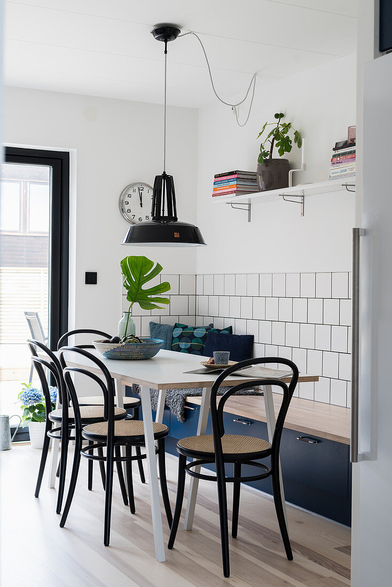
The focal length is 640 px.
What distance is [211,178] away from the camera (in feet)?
17.2

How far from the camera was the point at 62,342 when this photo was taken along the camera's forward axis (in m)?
4.38

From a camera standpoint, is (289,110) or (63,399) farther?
(289,110)

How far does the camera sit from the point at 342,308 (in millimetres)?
3887

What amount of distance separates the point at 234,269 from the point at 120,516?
224cm

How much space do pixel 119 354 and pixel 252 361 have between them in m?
1.14

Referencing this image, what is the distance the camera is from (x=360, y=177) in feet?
6.26

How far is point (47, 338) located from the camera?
4.96 meters

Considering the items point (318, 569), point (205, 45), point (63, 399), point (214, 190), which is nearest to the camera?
point (318, 569)

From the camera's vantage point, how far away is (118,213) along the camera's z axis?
16.7 feet

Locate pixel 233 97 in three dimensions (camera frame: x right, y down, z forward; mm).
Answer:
(289, -1502, 4898)

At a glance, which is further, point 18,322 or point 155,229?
point 18,322

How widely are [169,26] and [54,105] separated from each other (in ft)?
5.24

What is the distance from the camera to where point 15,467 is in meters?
4.15

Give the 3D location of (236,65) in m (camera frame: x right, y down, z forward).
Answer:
(0.27, -1.50, 4.20)

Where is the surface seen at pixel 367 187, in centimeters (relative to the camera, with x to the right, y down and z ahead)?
(47, -29, 175)

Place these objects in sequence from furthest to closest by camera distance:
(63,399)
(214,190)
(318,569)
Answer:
(214,190) > (63,399) > (318,569)

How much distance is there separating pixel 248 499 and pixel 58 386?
1237mm

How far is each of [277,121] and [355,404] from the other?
3.15 metres

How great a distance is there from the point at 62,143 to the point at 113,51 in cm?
114

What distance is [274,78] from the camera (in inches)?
175

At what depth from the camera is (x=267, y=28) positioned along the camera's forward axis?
355 cm

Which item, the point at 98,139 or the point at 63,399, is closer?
the point at 63,399
